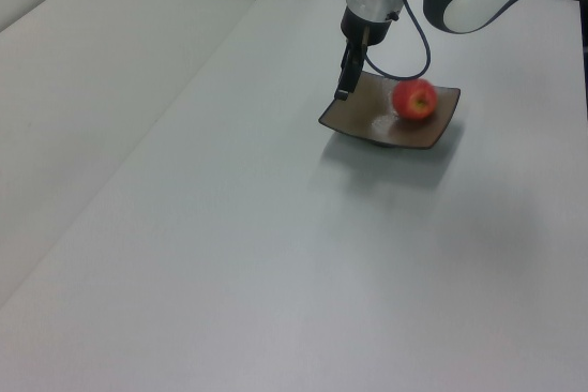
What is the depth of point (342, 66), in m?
1.07
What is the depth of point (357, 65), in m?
1.02
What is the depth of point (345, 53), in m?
1.06
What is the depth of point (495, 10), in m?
0.85
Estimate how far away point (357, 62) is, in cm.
102.1
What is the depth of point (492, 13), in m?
0.86
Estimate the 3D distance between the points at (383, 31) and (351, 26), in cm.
5.1
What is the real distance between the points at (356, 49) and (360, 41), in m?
0.02
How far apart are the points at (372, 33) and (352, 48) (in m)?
0.04
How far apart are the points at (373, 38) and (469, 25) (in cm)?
17.9
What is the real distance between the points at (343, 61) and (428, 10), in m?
0.21
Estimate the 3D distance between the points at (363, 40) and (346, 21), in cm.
3.9
